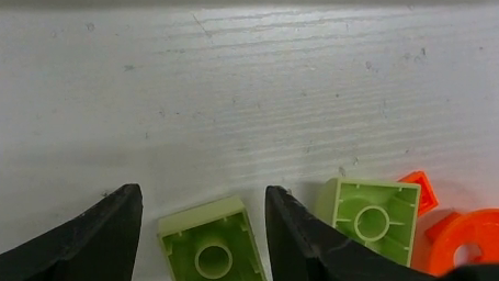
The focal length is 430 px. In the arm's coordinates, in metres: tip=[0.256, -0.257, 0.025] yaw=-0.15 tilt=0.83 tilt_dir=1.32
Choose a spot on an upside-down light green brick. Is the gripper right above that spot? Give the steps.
Upside-down light green brick: at (213, 257)
Spot straight below the gripper: (205, 186)
Offset right in the picture ≈ 0.002 m
Offset up in the picture ≈ -0.024 m
Picture right, in the arm's axes = (cos(yaw), sin(yaw)) = (cos(-0.15), sin(-0.15)) = (0.989, -0.149)
Picture up, in the arm's axes = (-sin(yaw), cos(yaw)) = (0.149, 0.989)
Move = offset right × picture right + offset up × picture up = 0.002 × (0.989, -0.149) + (-0.024) × (0.149, 0.989) = (-0.002, -0.024) m
New position = tip + move = (0.256, -0.257) + (-0.002, -0.024) = (0.254, -0.281) m
Distance to move = √((-0.002)² + (-0.024)²) = 0.024 m
Lined up (within 0.02 m)? 0.024 ≥ 0.02, so no
